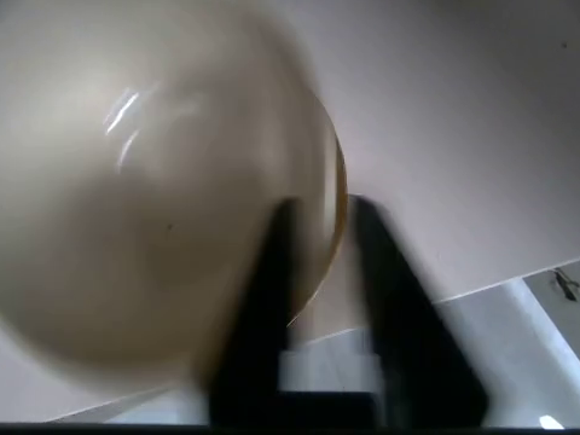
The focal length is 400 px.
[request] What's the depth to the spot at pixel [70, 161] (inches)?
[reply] About 6.4 in.
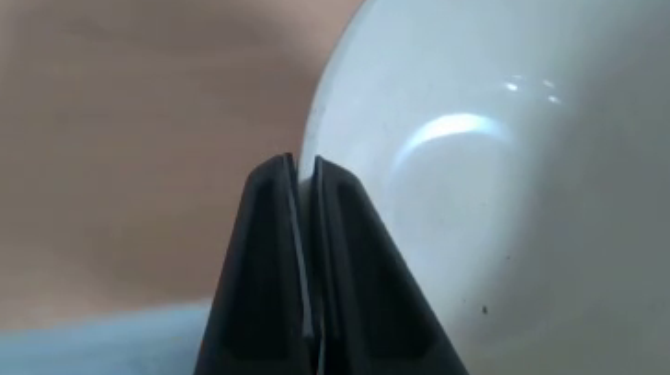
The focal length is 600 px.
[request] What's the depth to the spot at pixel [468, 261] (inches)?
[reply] About 7.1 in.
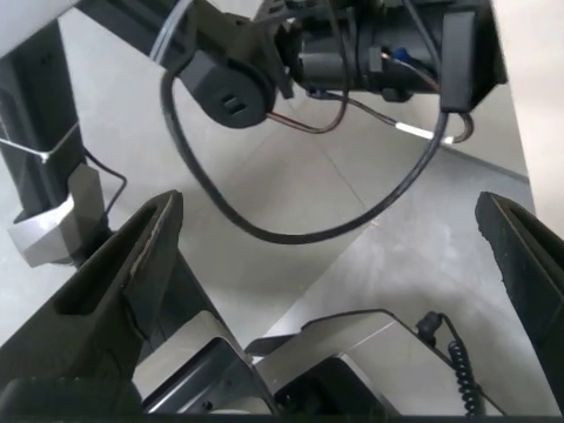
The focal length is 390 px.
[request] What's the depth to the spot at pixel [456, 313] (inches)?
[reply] About 29.3 in.
